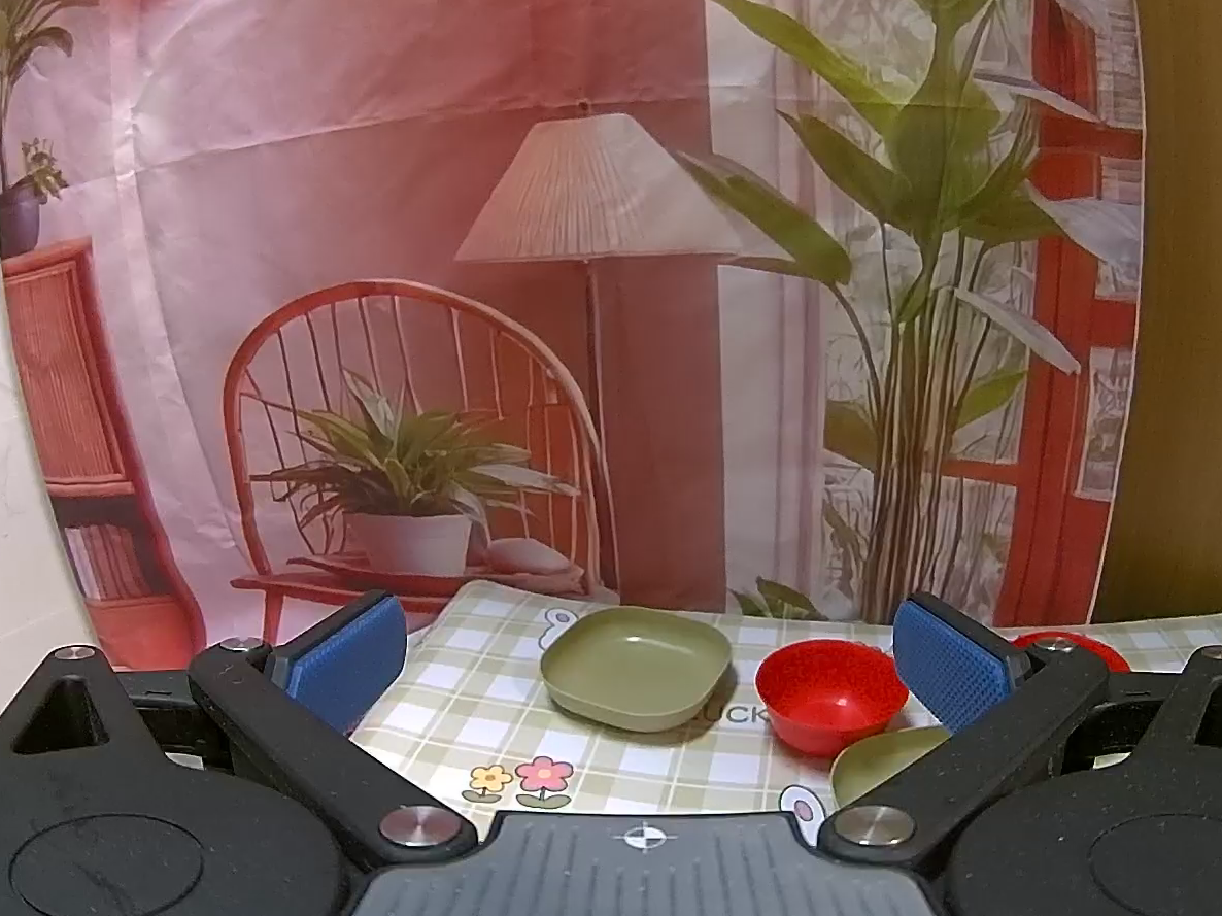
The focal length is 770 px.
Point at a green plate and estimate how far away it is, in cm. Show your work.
Position in the image: (640, 671)
Opposite edges: (550, 644), (712, 690)
Size in pixels = √((712 - 550)² + (690 - 644)²) = 168 px
True size ≈ 14.5 cm
Depth = focal length × true size / size in pixels = 770 × 14.5 / 168 = 66.5 cm
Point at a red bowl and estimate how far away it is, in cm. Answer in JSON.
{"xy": [828, 693], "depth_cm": 58.5}
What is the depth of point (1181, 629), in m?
0.62
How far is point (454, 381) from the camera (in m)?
0.71
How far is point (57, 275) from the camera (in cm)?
68.2
